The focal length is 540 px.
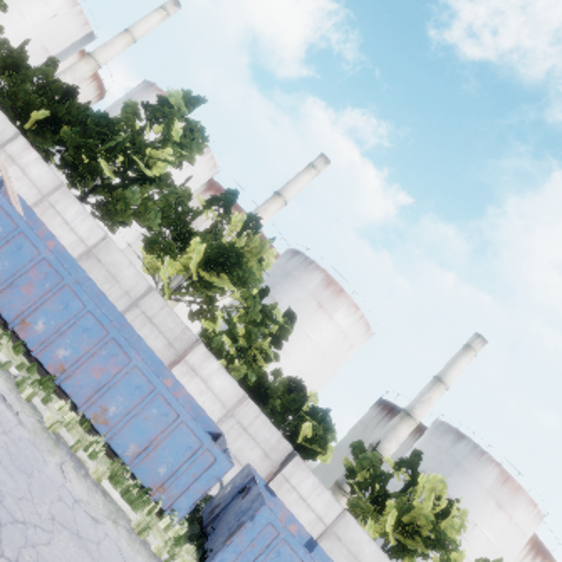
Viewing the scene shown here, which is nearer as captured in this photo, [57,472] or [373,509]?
[57,472]

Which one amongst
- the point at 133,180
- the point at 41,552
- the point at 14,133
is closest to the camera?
the point at 41,552

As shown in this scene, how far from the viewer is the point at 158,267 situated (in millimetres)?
28024

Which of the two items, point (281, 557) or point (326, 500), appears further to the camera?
point (326, 500)

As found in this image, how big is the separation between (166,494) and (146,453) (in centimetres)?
116

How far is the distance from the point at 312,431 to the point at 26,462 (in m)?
18.5

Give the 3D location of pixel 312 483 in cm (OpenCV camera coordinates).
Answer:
(118, 770, 2275)

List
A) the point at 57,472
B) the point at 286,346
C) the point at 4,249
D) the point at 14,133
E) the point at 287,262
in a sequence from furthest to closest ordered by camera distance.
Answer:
the point at 287,262
the point at 286,346
the point at 14,133
the point at 4,249
the point at 57,472

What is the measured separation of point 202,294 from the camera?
80.8ft

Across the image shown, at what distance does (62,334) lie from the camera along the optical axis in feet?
49.4

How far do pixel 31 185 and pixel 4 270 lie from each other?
8307 millimetres

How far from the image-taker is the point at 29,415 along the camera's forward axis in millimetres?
12334

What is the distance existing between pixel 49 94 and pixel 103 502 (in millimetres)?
24191

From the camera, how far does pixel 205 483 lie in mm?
15417

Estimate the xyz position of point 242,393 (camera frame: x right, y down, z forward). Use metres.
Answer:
(-1.62, 4.31, 22.70)

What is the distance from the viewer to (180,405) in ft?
50.6

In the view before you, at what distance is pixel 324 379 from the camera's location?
185ft

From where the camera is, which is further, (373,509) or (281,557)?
(373,509)

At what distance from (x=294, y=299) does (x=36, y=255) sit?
39.8 m

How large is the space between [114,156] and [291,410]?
14.8 metres

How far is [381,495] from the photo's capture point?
28.0 meters

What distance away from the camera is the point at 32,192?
21.8 m

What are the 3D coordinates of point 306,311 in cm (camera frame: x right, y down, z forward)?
(232, 248, 5365)
